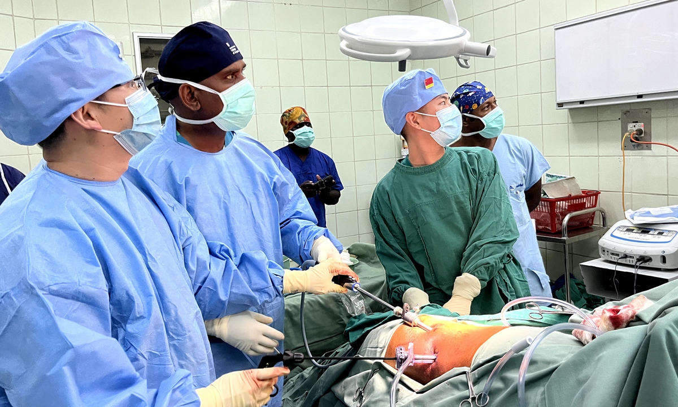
1. the depth at the laparoscopic instrument at (399, 359)?
1.47m
2. Hey, how wide's the laparoscopic instrument at (399, 359)?
0.09m
3. how long the surgical face mask at (229, 100) in real life
0.27m
4. How wide must the gripper open to fit around the white latex glove at (246, 332)?
0.09m
5. For this image, determine the depth of the surgical face mask at (229, 100).
1.65m
6. How far off is the laparoscopic instrument at (399, 359) from the navy blue surgical cap at (195, 56)?
0.81m
